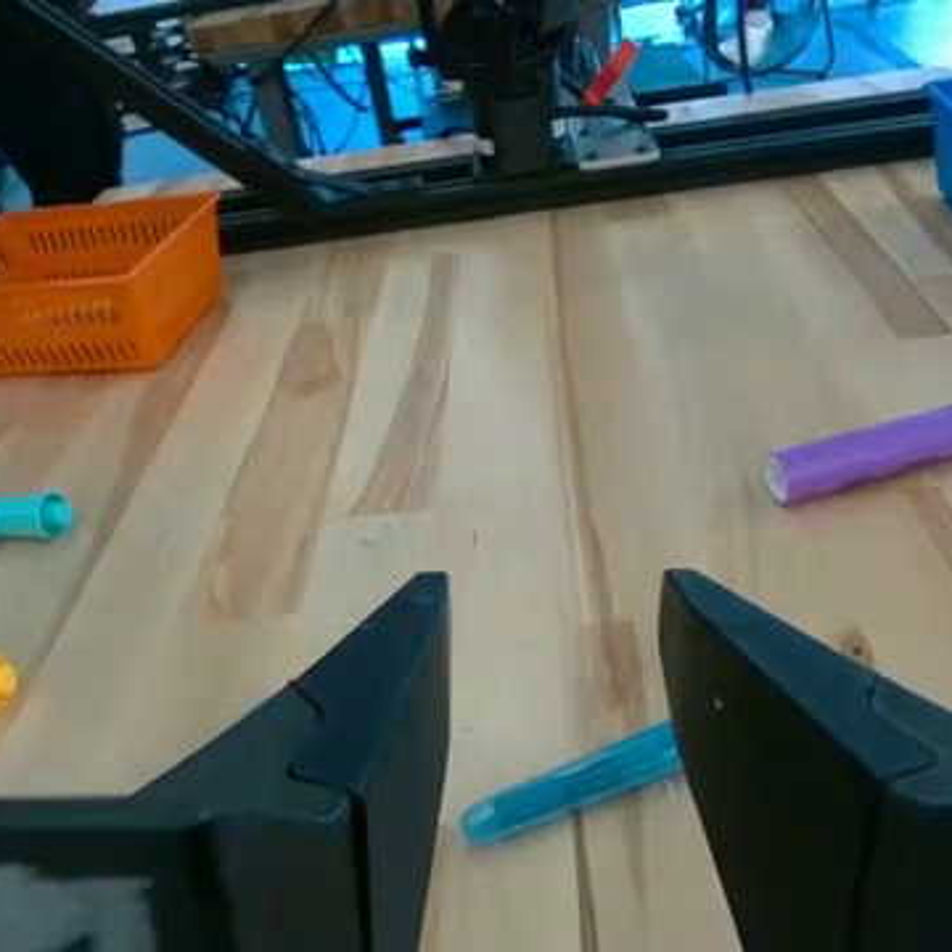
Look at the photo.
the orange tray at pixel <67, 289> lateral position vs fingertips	left by 219 millimeters
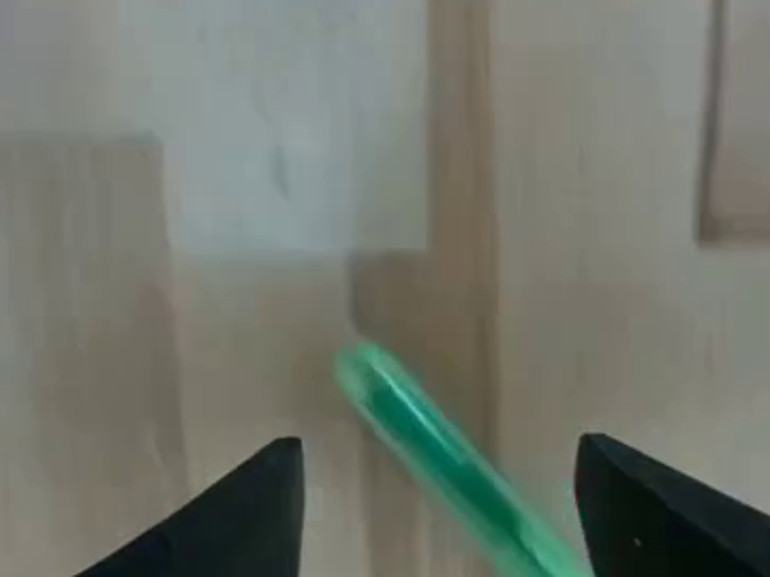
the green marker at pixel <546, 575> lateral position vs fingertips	right by 18 millimeters
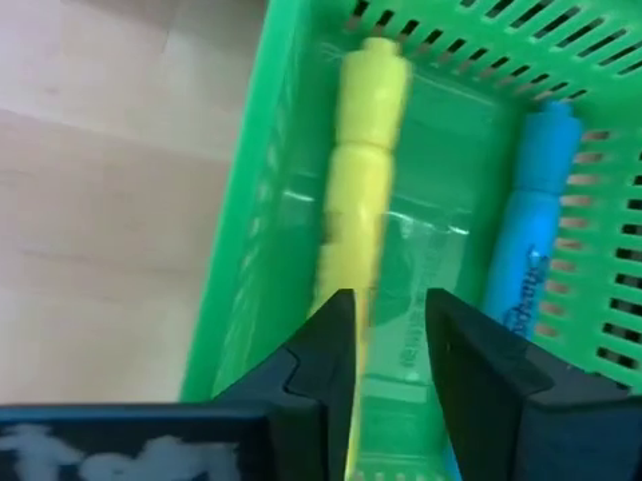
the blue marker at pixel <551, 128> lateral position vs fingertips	right by 49 millimeters
